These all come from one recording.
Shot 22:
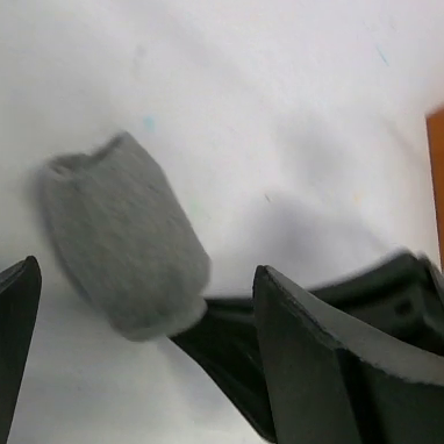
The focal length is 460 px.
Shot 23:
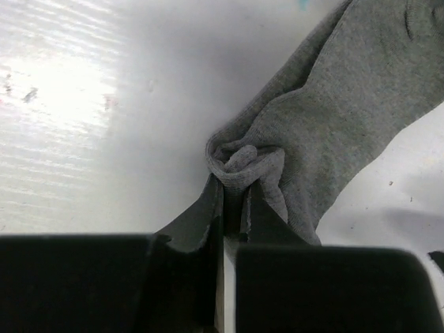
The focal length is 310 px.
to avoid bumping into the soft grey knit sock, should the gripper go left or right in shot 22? Right.
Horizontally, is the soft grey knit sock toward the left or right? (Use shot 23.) Right.
